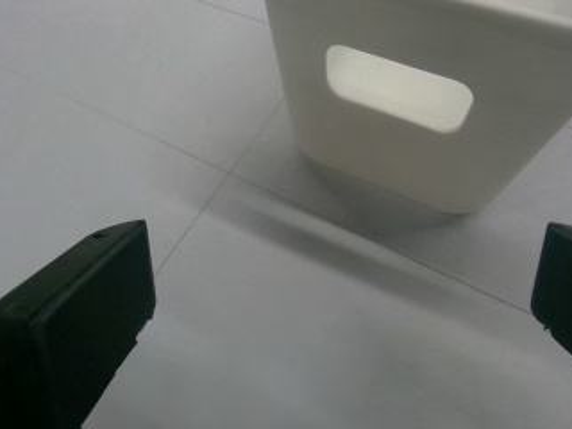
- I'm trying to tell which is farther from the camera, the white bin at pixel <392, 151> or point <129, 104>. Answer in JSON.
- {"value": "point <129, 104>"}
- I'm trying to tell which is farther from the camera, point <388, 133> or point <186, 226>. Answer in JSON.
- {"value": "point <186, 226>"}
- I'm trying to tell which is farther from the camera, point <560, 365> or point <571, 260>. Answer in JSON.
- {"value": "point <560, 365>"}
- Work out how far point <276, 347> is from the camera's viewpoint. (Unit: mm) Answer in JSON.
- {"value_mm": 142}
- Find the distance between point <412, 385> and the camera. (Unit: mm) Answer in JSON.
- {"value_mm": 132}
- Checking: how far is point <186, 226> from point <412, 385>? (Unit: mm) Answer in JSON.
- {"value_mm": 107}
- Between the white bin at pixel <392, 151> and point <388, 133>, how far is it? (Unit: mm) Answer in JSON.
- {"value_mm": 10}
